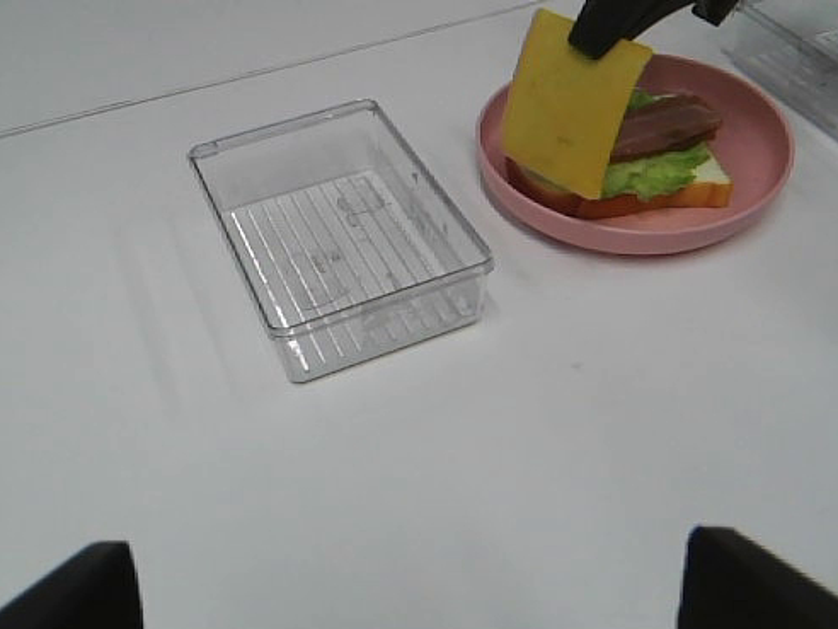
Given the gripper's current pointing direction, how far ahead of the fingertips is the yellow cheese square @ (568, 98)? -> About 413 mm.
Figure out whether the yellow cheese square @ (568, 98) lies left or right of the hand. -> right
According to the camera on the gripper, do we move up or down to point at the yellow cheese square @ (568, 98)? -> It has to go up to point at the yellow cheese square @ (568, 98).
